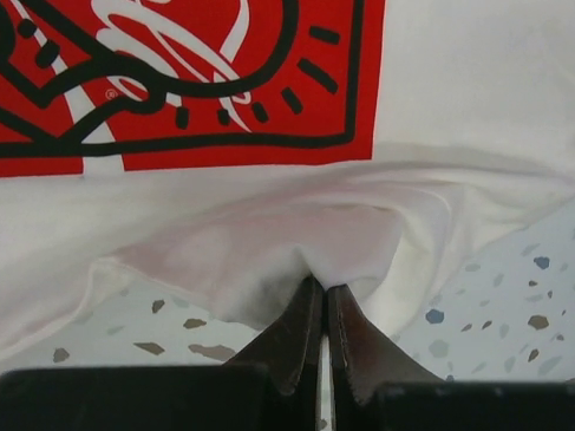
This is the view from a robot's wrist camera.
How much more distant than point (10, 236) is point (554, 243) in cm? -> approximately 6.2 cm
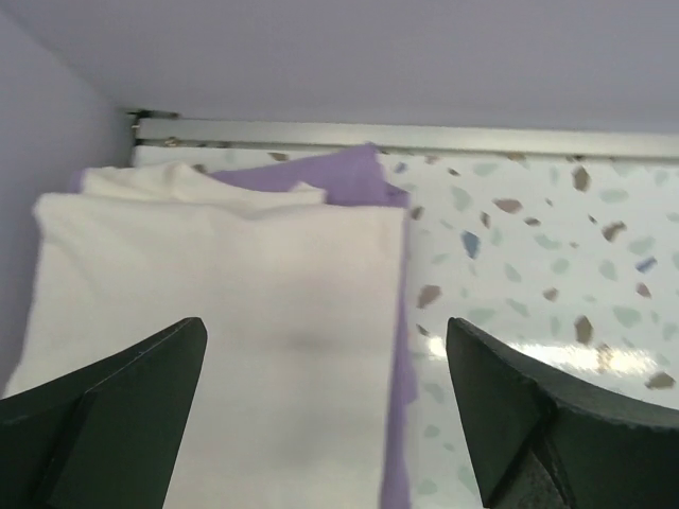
How much more distant than point (221, 268) is point (428, 271) in cm? -> approximately 4.5 cm
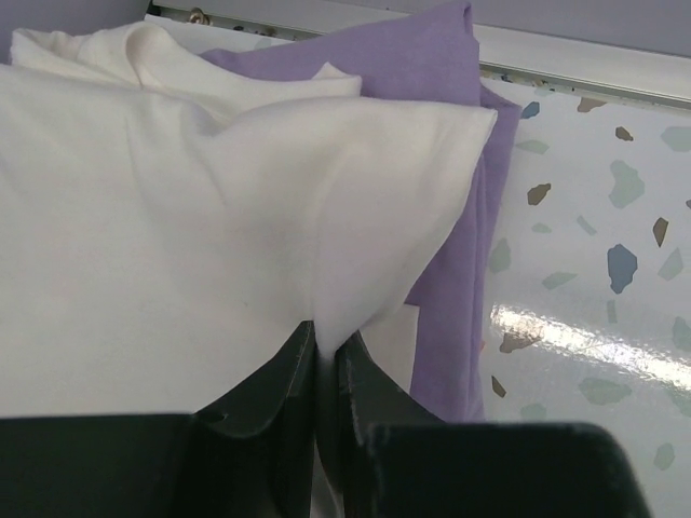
How much more distant than point (253, 159) is point (593, 380) in cm? -> approximately 3.4 cm
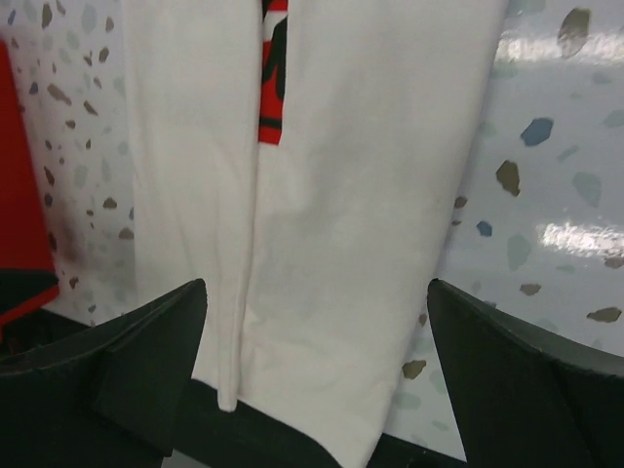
How much more distant than point (105, 395) is point (15, 219) in cm? -> approximately 27.9 cm
